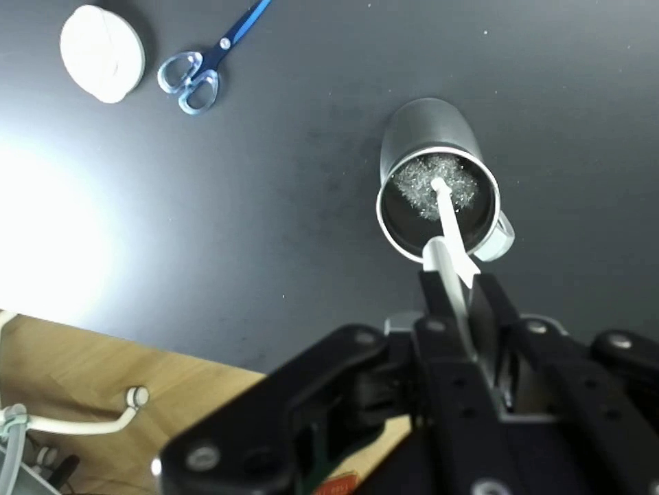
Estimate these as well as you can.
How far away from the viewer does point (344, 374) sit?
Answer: Approximately 0.108 m.
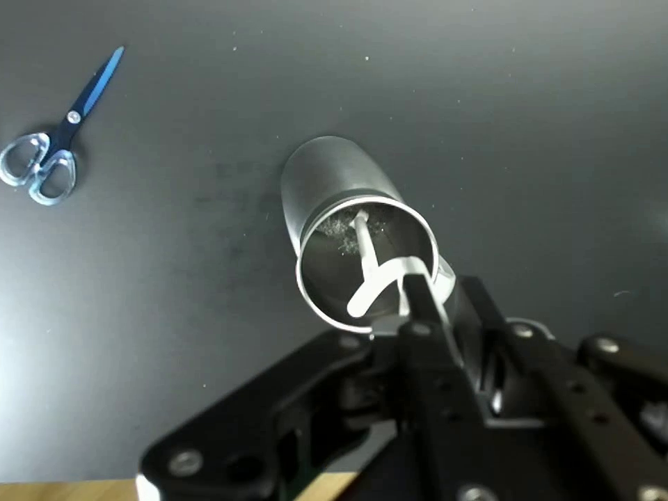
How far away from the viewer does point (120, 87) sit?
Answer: Approximately 0.470 m.
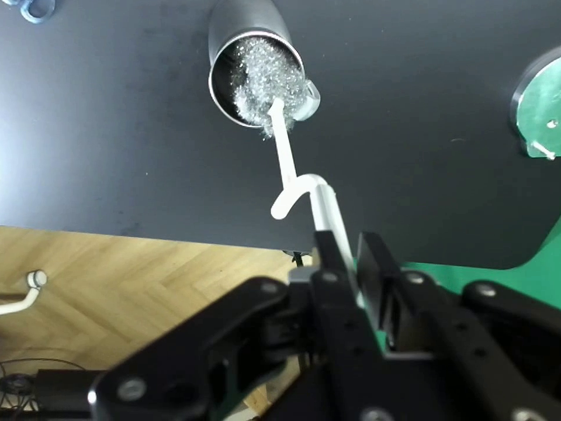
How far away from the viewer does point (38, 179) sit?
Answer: Approximately 0.664 m.
